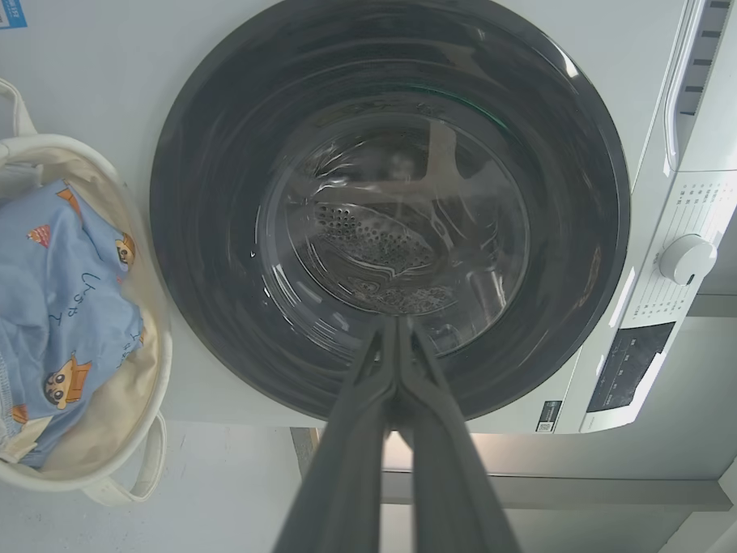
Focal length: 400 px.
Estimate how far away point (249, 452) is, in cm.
129.8
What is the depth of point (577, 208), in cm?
41.8
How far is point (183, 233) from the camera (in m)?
0.416
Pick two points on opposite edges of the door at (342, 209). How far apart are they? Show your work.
Real size ~ 48.6 cm
Edge pixels: (150, 209), (629, 209)
Apparent size = 629 - 150 = 479 px
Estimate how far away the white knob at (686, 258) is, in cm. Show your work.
Real size ~ 5.7 cm
Edge pixels: (671, 281), (701, 237)
Apparent size = sqrt((701 - 671)**2 + (281 - 237)**2) = 53 px
Depth = focal length * real size / apparent size = 400 * 5.7 / 53 = 43.0 cm
